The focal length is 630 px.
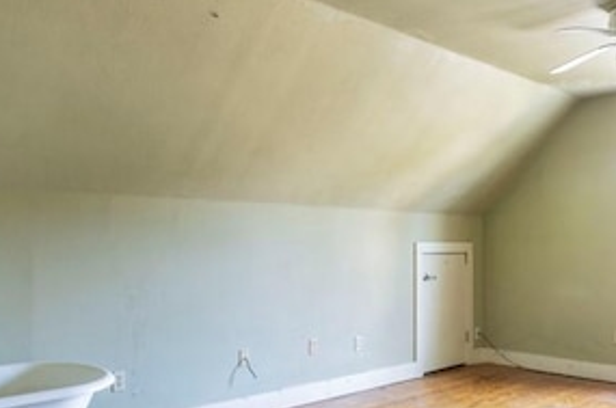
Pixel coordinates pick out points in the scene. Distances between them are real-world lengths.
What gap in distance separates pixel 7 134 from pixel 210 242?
1.52 metres

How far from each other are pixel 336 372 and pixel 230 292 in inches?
50.6

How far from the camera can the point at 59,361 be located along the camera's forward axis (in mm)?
3255

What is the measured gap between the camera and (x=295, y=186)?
4.61 m

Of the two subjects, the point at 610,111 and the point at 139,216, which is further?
the point at 610,111

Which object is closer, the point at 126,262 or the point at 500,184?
the point at 126,262

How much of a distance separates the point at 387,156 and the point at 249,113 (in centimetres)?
143

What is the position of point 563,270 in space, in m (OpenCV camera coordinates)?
(2.38, 0.65, 6.00)

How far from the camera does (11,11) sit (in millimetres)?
2667

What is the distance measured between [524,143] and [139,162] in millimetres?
3670

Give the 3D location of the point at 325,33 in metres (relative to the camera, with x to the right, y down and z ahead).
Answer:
(0.09, -0.90, 3.59)

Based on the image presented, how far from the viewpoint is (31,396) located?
8.10 ft

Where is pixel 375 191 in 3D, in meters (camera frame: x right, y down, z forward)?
(0.53, -0.08, 5.20)

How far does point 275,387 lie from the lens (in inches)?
179

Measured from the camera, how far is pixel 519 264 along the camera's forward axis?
631cm

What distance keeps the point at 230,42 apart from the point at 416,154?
2.13m

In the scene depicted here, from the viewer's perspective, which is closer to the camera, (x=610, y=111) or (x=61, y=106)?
(x=61, y=106)

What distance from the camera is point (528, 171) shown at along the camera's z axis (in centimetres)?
628

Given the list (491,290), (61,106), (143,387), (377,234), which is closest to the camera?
(61,106)

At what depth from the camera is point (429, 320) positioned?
5.94 meters

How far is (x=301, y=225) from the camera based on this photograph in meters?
4.86

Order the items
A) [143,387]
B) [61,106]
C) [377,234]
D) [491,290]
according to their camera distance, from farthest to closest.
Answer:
[491,290] → [377,234] → [143,387] → [61,106]

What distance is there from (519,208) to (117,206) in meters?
4.11
